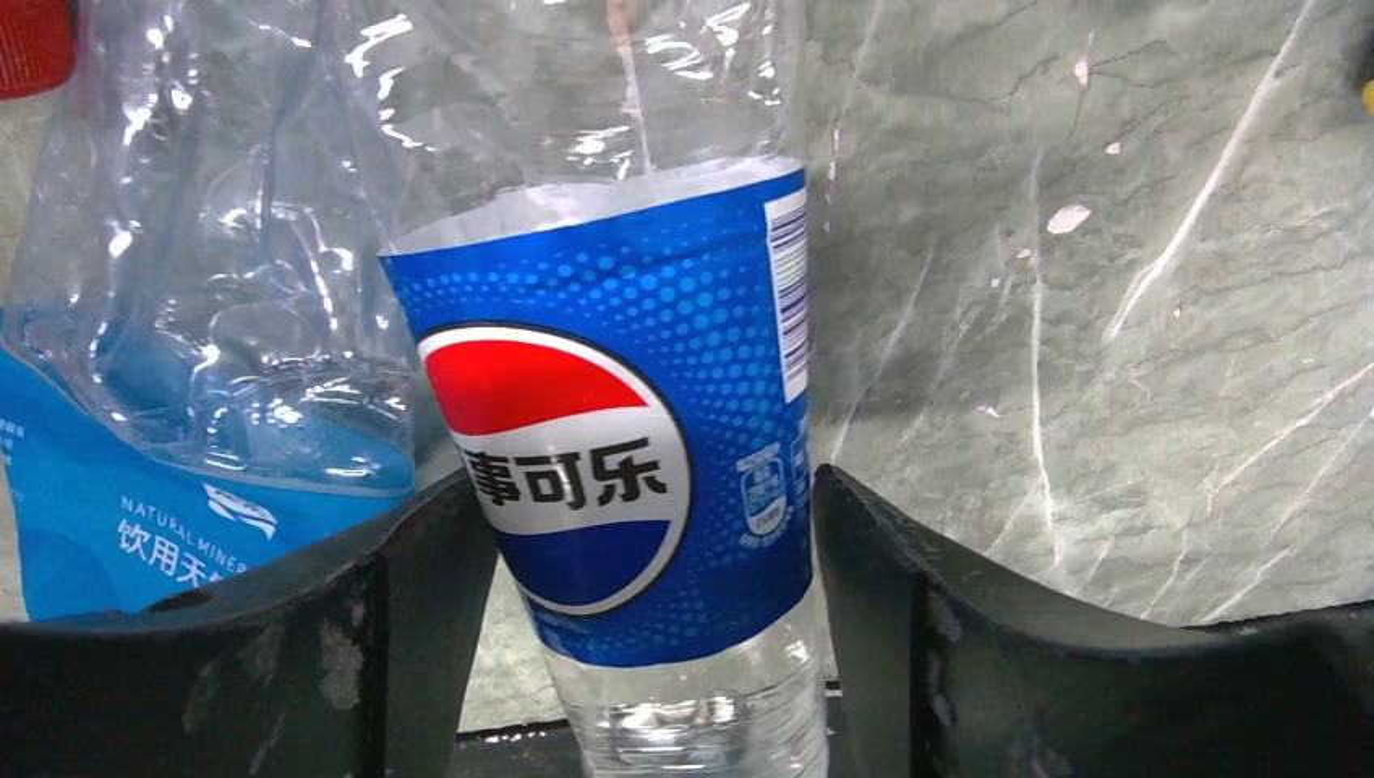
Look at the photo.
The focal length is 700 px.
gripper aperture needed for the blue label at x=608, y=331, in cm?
5 cm
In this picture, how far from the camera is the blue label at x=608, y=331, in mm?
93 mm
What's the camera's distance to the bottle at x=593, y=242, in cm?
9 cm
